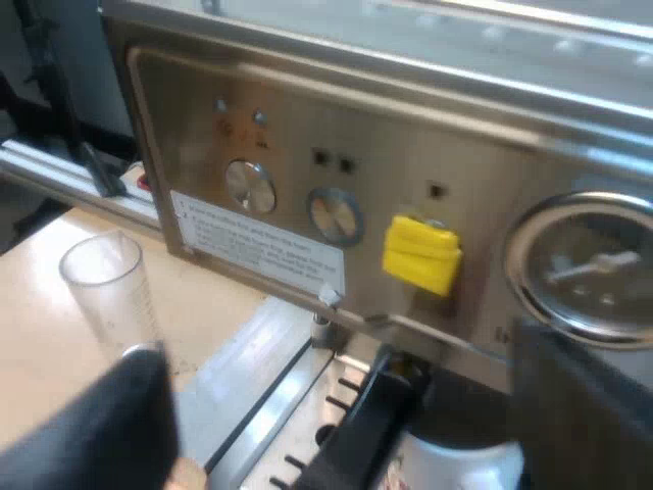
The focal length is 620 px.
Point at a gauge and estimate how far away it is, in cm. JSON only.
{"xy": [587, 265], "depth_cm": 15.5}
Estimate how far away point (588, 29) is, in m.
0.155
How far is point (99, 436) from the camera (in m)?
0.085
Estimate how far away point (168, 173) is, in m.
0.213
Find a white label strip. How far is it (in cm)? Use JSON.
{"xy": [255, 245], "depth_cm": 21.3}
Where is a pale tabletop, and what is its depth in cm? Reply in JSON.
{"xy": [41, 337], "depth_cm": 51.3}
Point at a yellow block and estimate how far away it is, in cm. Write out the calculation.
Position in the image: (420, 253)
Endpoints: (384, 242), (459, 267)
Apparent size = sqrt((459 - 384)^2 + (267 - 242)^2) = 79 px
True size ≈ 2.2 cm
Distance = focal length * true size / apparent size = 620 * 2.2 / 79 = 17.3 cm
